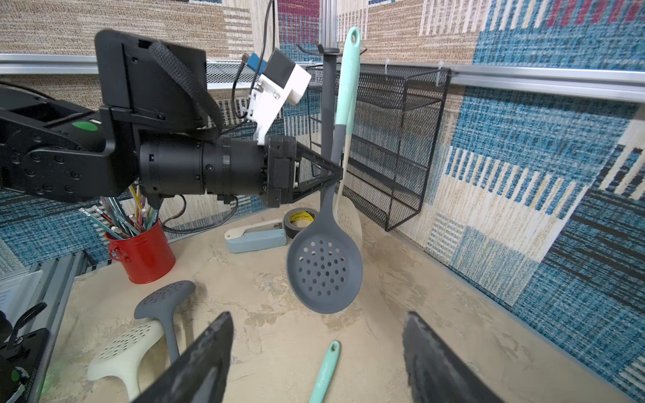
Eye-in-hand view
Roughly how much farther back than the spot at <198, 82> is the spot at <369, 366> in cm? Round it. Digits only.
18

what is distance between the loose mint handle @ <325, 369> and the stapler @ <255, 235>
In cm, please. Round it. Digits only.
32

Camera-wise, the spot at <194, 67> or the loose mint handle @ <325, 369>, which is closer?
spot at <194, 67>

Length of the straight line joining the spot at <369, 366> and the spot at <543, 103> in cm? Round it. Digits only.
47

What's the depth to the stapler @ <255, 235> in cm? Round it. Digits only.
57

Is the gap between the camera and the spot at <543, 103> smaller than 27 cm? (yes/no)
No.

